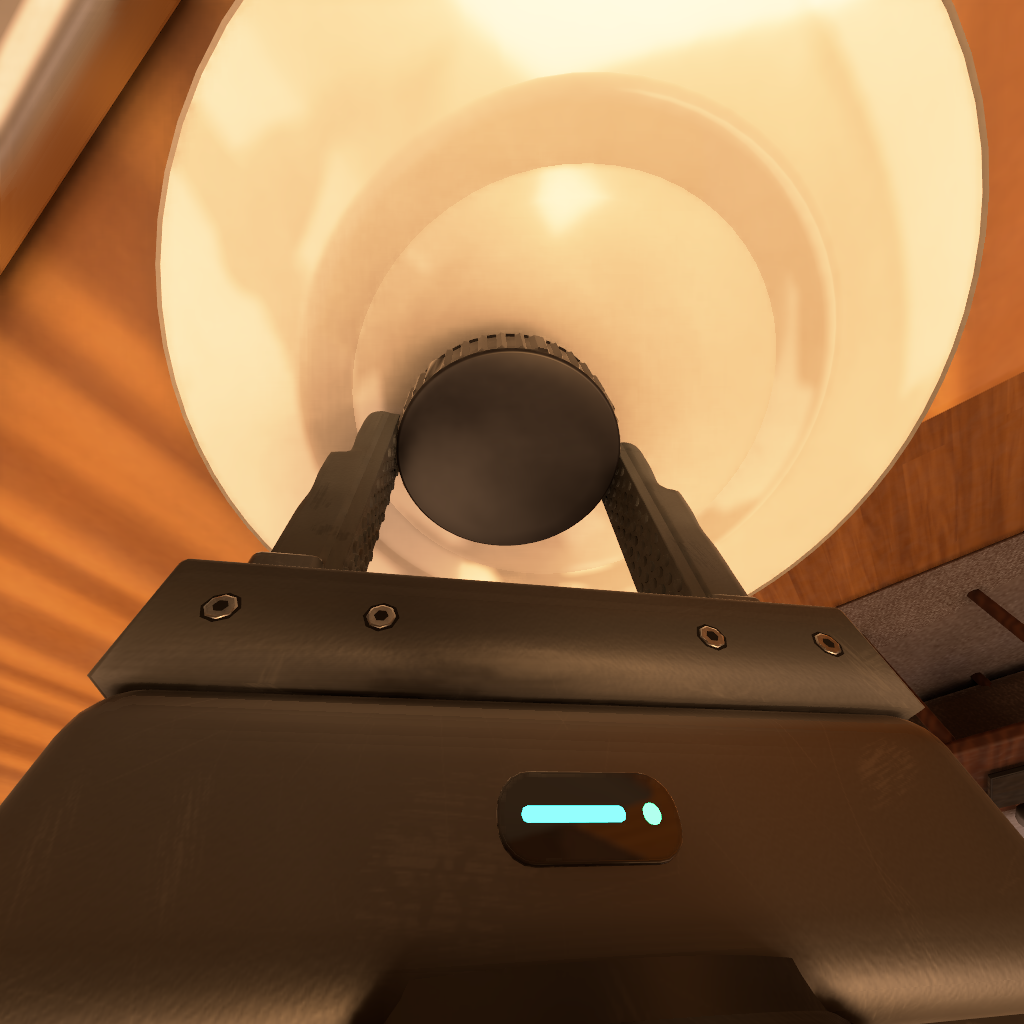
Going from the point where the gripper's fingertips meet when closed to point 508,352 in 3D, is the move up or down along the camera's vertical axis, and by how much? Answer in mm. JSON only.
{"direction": "up", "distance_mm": 22}

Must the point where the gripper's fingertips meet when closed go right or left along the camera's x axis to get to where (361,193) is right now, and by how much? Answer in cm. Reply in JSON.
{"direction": "left", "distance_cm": 3.7}

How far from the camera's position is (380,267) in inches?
4.96

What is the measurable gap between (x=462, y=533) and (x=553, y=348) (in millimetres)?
70

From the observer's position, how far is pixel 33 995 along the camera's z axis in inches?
1.14

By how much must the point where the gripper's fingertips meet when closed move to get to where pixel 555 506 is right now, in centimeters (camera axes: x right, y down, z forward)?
(1.8, 2.0, -0.4)

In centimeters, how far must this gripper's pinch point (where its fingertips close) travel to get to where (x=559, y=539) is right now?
6.2

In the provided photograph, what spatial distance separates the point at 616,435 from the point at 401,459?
6.8cm

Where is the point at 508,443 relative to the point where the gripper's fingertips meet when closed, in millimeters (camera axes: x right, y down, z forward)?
(1, 0, -20)

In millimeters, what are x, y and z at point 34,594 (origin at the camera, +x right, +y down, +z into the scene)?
(-233, 40, 205)

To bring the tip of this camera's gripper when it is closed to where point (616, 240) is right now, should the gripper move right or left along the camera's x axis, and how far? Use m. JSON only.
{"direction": "right", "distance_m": 0.034}

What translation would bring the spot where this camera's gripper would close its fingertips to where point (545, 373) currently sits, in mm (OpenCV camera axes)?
(12, -18, -33)

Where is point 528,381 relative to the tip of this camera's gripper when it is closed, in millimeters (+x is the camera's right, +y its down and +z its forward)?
(7, -16, -32)

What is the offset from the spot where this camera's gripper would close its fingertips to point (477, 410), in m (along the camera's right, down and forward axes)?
(-0.008, -0.009, -0.027)

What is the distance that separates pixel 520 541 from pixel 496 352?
2.72 inches

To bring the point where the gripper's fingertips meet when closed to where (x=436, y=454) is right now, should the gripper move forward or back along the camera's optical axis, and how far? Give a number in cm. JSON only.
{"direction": "back", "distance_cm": 1.9}

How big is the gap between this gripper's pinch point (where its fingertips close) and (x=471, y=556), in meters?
0.07

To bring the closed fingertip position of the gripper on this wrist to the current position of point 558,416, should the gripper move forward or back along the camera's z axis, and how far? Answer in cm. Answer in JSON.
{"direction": "back", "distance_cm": 2.5}

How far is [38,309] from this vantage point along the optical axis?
0.13 metres

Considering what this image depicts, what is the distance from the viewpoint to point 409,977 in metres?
0.03
